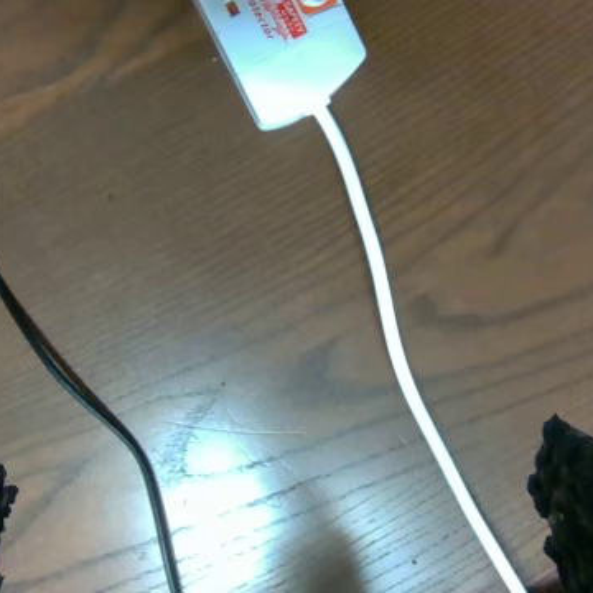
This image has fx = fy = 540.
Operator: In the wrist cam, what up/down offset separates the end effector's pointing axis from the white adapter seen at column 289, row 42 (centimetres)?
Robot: Around 7.5 cm up, I think.
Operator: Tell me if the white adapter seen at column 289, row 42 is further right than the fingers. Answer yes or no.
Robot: yes
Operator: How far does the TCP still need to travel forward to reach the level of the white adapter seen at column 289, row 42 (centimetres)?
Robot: The white adapter seen at column 289, row 42 is 21.6 cm ahead.
